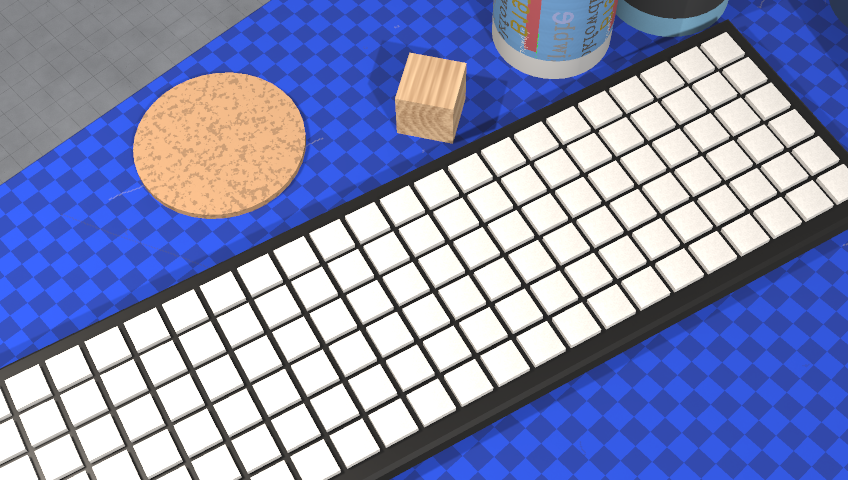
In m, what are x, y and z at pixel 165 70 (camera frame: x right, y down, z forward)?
(-0.318, -0.209, 1.476)

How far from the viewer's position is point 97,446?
0.518 m

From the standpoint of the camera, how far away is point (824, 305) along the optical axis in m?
0.566

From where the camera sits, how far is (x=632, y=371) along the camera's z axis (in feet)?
1.805

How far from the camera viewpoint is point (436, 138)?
61.4cm

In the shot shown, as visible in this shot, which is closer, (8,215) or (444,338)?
(444,338)

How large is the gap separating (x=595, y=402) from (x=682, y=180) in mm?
120

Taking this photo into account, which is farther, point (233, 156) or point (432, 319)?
point (233, 156)

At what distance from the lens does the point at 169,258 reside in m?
0.583

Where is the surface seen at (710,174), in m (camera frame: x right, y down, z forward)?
(0.139, -0.032, 0.583)

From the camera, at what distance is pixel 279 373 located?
0.534 m

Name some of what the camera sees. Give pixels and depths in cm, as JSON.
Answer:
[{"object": "coaster", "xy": [219, 145], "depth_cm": 61.1}, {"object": "cube", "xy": [430, 97], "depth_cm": 59.2}]

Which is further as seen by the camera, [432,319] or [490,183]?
[490,183]

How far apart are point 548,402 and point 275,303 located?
0.435ft

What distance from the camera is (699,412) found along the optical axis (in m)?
0.540

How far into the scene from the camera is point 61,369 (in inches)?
21.11

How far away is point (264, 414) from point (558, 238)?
15.9 cm

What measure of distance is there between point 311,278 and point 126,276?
9.4 centimetres
